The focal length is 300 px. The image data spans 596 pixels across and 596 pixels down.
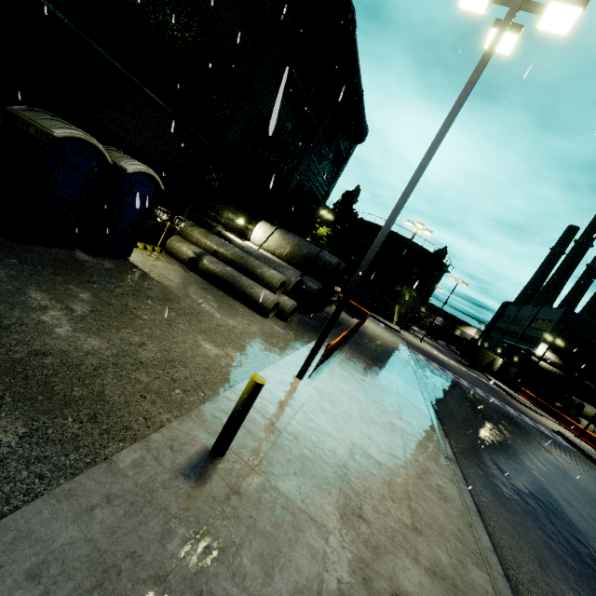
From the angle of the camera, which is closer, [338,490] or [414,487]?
[338,490]

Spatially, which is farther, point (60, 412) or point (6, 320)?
point (6, 320)

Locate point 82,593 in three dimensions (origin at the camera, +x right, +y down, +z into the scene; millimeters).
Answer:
(-1558, 2137, 2154)

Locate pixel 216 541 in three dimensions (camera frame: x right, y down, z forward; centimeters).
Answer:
(-81, 242, 296)

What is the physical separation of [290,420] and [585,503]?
552 inches

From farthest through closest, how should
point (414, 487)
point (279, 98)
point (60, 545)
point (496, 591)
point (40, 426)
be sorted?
point (414, 487) > point (496, 591) > point (40, 426) > point (60, 545) > point (279, 98)

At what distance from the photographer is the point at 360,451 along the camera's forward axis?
6.00 m

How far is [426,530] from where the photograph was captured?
4.77 metres

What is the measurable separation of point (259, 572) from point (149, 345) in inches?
169

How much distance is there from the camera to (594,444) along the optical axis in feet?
97.8

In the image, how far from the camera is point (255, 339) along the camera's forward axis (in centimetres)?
923

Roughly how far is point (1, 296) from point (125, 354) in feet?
7.10

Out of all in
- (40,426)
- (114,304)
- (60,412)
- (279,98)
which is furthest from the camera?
(114,304)

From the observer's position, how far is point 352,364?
11789mm

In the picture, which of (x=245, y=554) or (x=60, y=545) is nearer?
(x=60, y=545)

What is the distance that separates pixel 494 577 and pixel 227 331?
725cm

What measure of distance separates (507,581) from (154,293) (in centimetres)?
961

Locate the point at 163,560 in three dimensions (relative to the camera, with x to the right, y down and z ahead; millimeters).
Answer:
(-1171, 2282, 2594)

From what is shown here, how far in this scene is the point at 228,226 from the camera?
1786 cm

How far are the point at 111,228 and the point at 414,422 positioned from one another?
10915 millimetres

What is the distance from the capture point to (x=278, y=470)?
14.1 ft

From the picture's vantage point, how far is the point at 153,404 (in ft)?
14.6

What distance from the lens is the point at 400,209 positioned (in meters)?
7.02
